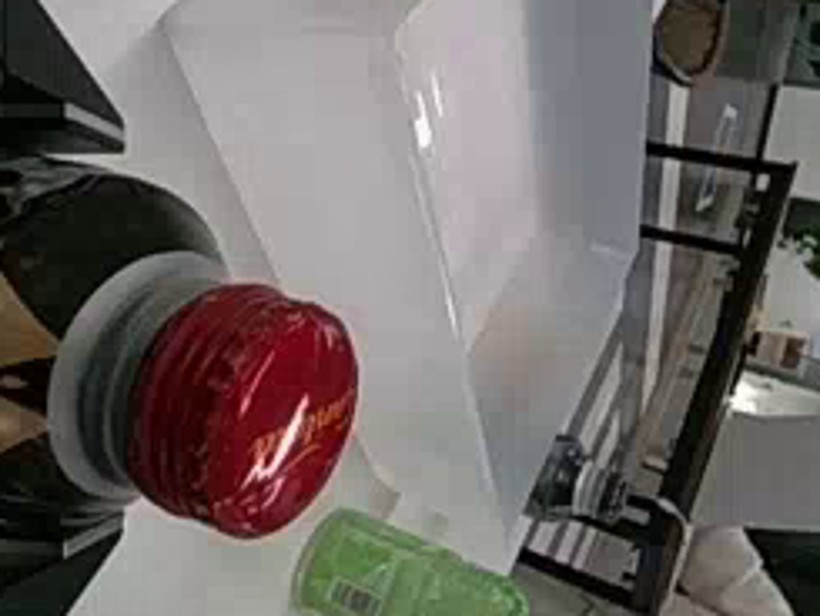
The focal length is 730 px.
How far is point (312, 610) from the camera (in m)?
0.41
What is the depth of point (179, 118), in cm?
24.6
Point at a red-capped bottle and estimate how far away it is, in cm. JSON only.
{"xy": [102, 333], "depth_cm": 11.7}
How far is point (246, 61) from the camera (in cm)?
22.3
